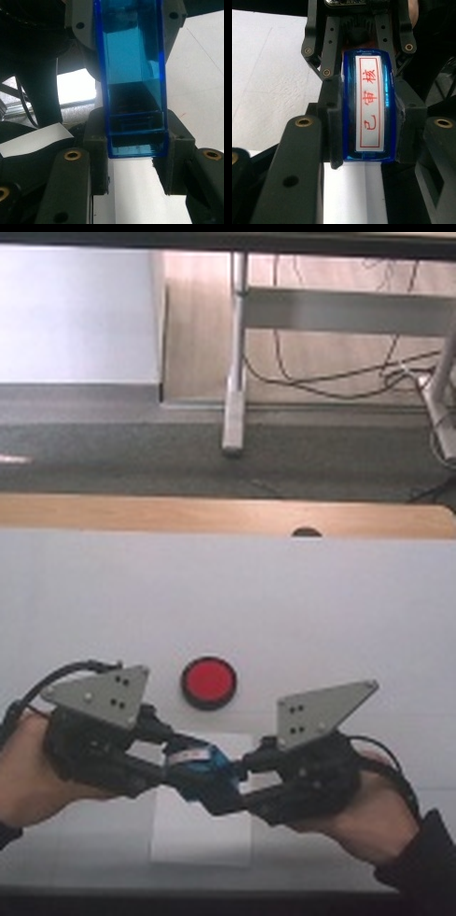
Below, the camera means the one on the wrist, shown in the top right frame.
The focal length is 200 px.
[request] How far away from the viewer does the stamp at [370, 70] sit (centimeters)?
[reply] It's about 10.3 cm away.
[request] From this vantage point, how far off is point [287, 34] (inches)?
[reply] Its depth is about 16.4 in.
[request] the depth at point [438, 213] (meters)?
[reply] Depth: 0.067 m.
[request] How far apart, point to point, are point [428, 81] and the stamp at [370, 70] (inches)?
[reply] That's roughly 14.2 in.
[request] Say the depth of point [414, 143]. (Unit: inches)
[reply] Looks like 3.6 in.
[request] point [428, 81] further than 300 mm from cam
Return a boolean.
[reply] True
